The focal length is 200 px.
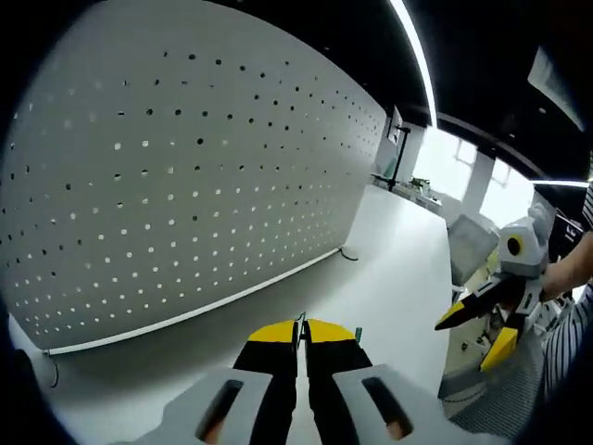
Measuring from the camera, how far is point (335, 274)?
0.414 metres

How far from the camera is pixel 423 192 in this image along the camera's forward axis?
3.144 meters

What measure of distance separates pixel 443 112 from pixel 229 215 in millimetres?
5307

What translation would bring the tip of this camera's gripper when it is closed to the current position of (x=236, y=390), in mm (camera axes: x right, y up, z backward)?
(-19, -5, 76)

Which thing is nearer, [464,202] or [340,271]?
[340,271]

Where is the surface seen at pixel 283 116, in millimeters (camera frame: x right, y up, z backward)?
(-16, 128, -199)

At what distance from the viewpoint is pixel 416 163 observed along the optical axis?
4521 mm

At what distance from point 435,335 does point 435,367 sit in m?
0.087

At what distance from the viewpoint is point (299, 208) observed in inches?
11.98

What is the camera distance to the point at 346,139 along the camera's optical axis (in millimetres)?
308

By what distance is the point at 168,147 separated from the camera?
0.424 feet

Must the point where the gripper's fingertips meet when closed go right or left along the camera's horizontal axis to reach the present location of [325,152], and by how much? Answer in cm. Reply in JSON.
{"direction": "right", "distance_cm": 4.5}

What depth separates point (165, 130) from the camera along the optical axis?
11.9 centimetres

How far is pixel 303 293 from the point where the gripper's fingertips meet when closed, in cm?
22.9

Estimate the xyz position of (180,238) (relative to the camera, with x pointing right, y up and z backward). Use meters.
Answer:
(-0.123, -0.011, -0.178)

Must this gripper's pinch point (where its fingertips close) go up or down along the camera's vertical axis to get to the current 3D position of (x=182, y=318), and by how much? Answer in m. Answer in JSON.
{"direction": "down", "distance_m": 0.077}

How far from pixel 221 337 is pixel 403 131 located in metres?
2.280

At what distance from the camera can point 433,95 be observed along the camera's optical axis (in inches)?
86.36

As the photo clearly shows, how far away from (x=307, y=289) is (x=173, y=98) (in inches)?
13.74

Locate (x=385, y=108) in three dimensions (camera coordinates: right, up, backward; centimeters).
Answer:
(234.1, 319.2, -415.8)

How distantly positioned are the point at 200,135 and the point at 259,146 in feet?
0.229

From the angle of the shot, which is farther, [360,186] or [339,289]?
[360,186]

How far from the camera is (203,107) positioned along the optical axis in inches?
5.22

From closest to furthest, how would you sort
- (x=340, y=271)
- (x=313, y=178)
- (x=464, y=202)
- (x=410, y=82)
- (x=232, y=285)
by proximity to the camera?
(x=232, y=285) → (x=313, y=178) → (x=340, y=271) → (x=410, y=82) → (x=464, y=202)

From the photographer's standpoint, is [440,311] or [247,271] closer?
[247,271]

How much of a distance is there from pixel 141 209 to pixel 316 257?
1.176 feet

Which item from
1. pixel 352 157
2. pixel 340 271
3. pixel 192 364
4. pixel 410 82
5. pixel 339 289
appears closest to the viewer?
pixel 192 364
